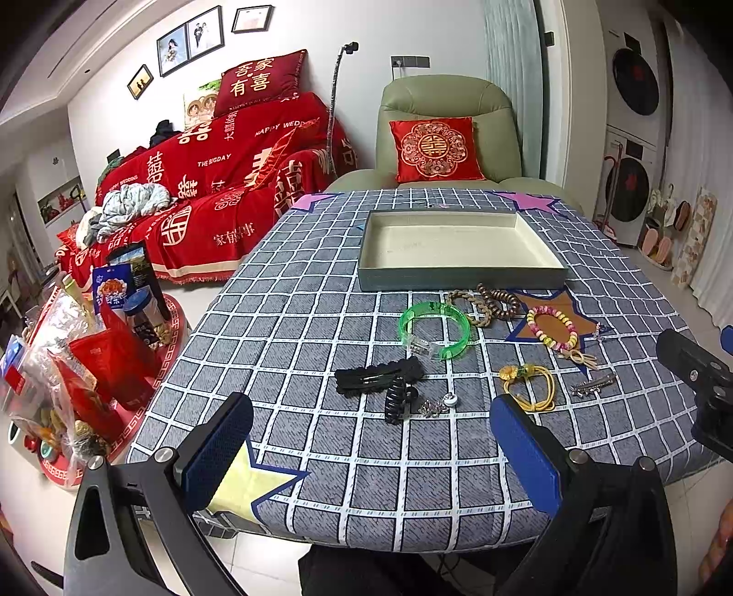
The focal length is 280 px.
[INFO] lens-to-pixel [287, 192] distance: 1086 mm.
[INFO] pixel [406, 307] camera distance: 334 mm.
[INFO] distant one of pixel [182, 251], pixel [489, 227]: Pixel [182, 251].
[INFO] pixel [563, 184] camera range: 1089 mm.
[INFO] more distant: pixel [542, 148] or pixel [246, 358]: Pixel [542, 148].
